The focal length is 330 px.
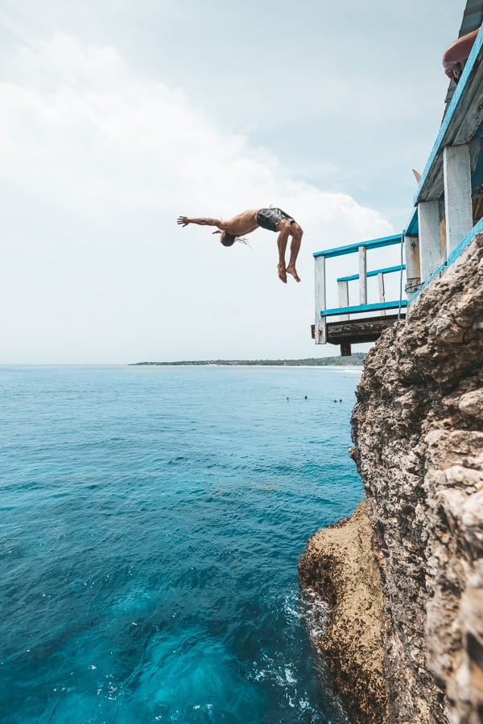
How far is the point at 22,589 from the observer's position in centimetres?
927

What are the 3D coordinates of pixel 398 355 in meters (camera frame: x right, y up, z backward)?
(2.02, 0.09, -4.18)

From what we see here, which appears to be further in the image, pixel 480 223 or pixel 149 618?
pixel 149 618

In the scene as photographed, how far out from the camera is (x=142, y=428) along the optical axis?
32.2 meters

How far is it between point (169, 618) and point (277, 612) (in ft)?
9.14

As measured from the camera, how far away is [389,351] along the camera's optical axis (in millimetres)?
5008

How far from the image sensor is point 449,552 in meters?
2.06

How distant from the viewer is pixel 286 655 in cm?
723

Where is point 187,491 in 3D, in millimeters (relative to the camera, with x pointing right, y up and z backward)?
(-2767, -6620, -16625)

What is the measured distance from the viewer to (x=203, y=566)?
1045 centimetres

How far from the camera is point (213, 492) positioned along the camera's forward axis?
54.4 ft

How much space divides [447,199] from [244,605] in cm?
1014

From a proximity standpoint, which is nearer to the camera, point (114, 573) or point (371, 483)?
point (371, 483)

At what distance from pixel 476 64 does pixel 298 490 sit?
16.4 m

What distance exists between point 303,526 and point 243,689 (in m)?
6.71

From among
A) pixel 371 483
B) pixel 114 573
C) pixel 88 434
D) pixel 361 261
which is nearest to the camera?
pixel 371 483

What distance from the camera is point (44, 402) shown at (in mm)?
52406

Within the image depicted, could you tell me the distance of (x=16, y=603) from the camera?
877 cm

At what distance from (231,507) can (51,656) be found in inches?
333

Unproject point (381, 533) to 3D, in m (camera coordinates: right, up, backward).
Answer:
(2.34, -2.87, -5.46)

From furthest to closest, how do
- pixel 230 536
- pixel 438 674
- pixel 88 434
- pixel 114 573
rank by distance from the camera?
pixel 88 434, pixel 230 536, pixel 114 573, pixel 438 674

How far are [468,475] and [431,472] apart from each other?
0.39m

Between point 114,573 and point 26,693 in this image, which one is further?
point 114,573
